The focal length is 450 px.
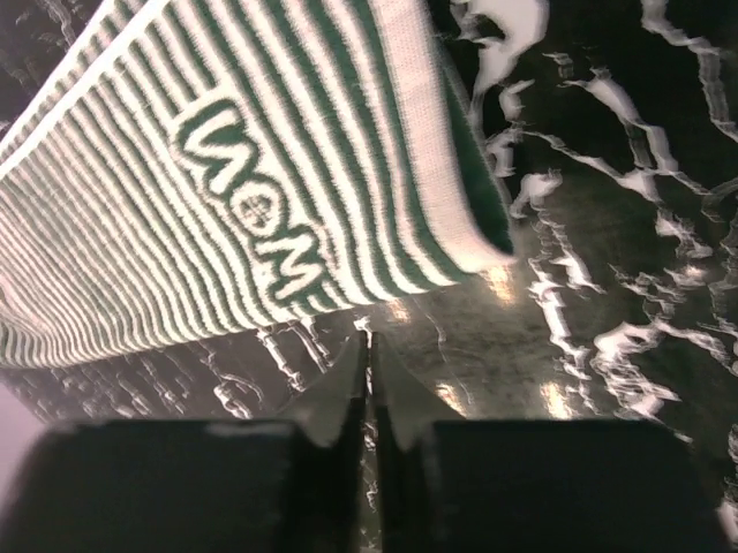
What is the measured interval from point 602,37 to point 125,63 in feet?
0.720

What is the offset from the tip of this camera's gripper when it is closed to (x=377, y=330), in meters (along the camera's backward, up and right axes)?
(-0.106, -0.008, 0.004)

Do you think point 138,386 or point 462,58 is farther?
point 138,386

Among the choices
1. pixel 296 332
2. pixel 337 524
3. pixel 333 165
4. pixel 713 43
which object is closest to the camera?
pixel 337 524

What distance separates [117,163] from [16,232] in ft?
0.633

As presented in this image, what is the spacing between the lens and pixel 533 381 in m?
0.226

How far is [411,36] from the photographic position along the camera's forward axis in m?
0.150

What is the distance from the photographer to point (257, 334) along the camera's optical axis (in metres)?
0.311

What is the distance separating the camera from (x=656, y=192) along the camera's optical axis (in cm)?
15.6

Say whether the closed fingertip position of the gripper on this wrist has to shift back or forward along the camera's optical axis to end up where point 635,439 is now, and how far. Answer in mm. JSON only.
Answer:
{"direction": "back", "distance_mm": 116}

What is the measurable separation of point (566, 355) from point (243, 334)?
21.2cm

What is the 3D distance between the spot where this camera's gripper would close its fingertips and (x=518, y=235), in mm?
82

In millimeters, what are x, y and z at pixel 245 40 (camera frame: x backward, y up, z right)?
(-189, 102, -54)

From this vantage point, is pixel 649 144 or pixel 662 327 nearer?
pixel 649 144

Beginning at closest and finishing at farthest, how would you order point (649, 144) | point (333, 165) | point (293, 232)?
1. point (649, 144)
2. point (333, 165)
3. point (293, 232)

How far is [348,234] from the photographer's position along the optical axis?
0.209m

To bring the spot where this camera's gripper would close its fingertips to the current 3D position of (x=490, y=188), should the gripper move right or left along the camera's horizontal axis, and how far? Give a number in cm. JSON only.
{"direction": "right", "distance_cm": 4.5}

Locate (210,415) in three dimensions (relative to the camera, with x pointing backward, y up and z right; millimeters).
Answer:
(-415, -124, -151)

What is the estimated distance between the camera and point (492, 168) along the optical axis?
17.7 centimetres

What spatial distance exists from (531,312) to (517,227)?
43 mm

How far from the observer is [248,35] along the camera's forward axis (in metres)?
0.187

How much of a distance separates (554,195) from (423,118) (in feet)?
0.191

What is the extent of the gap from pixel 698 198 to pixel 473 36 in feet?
0.310

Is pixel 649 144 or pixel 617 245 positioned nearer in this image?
pixel 649 144

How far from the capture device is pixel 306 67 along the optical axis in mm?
181

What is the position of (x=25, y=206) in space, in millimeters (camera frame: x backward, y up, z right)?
(-351, 59, -274)

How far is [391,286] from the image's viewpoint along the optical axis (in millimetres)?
202
